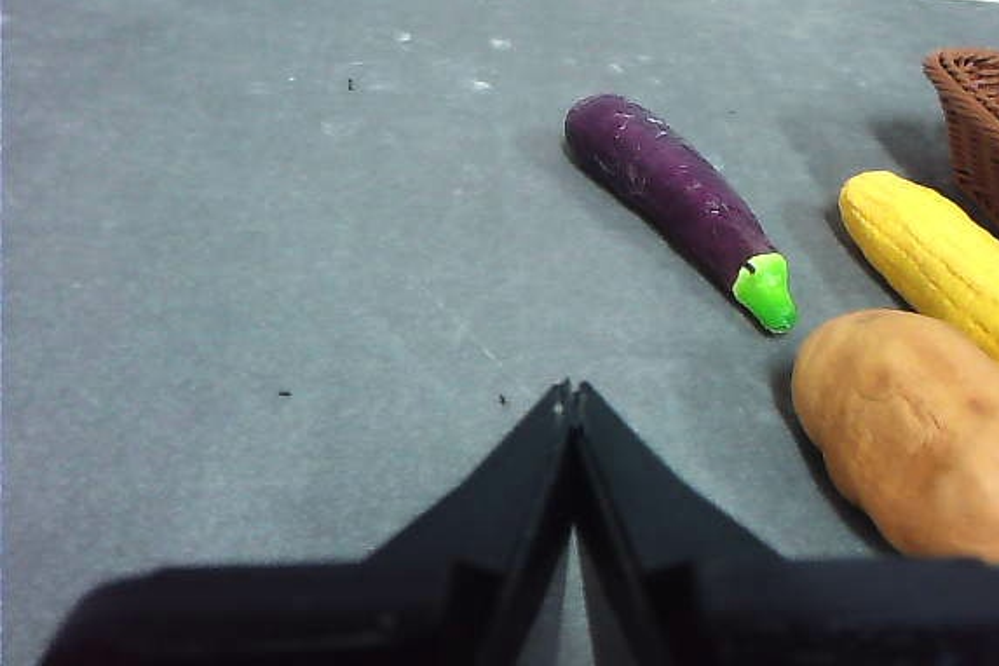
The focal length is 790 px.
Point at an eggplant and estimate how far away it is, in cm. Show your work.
Position in the image: (675, 201)
Endpoints: (663, 237), (719, 173)
Apparent size = √((719 - 663)² + (237 - 173)²) = 85 px
Physical size ≈ 3.9 cm
Distance from the camera = focal length × physical size / apparent size = 790 × 3.9 / 85 = 36.2 cm
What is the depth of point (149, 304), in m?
0.295
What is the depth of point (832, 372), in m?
0.257
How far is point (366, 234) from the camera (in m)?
0.350
